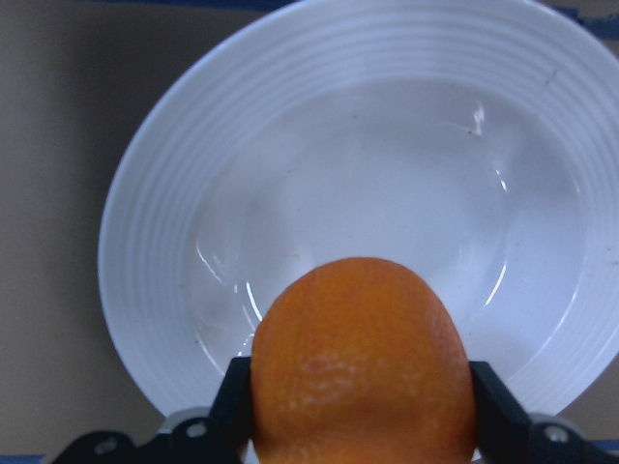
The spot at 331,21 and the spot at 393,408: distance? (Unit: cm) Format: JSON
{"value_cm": 11.3}
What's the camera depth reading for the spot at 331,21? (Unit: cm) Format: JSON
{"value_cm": 13.6}
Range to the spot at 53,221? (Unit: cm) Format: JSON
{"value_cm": 19.1}
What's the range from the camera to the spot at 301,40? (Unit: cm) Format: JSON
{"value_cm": 13.8}
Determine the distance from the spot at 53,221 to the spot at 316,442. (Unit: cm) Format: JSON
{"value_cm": 14.7}
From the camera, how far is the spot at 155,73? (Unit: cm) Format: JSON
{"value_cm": 17.0}
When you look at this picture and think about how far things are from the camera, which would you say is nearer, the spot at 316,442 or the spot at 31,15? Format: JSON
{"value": "spot at 316,442"}
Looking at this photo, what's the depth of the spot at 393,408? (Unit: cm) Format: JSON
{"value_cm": 11.7}
